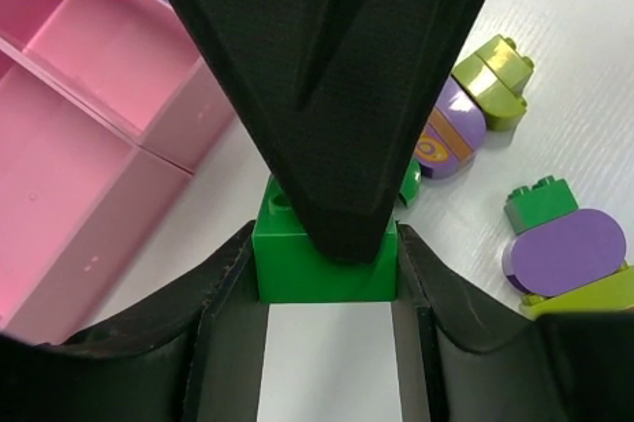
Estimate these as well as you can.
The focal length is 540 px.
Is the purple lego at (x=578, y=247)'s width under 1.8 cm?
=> no
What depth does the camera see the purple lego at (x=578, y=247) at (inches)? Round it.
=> 11
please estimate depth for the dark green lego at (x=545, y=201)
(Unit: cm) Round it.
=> 30
